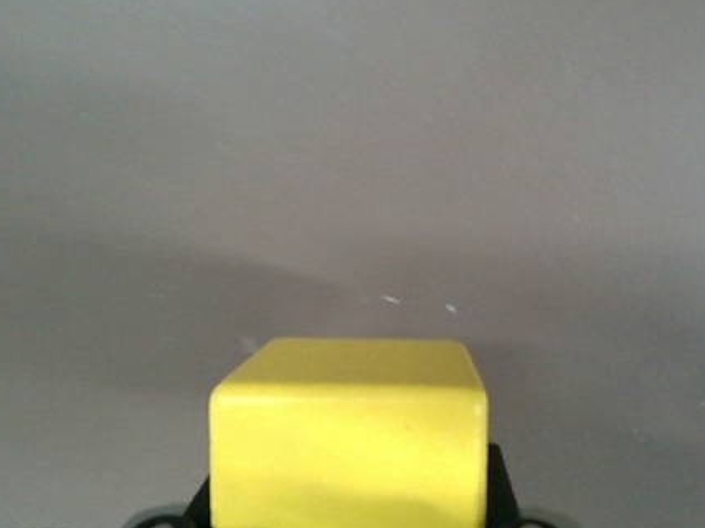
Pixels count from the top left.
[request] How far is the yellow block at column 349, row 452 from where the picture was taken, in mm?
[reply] around 118 millimeters
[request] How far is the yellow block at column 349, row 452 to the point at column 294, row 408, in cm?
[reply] around 1.3 centimeters
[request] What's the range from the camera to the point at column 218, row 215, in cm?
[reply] around 22.5 centimeters
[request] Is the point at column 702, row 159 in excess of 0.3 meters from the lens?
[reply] no
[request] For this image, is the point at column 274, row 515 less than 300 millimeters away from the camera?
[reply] yes
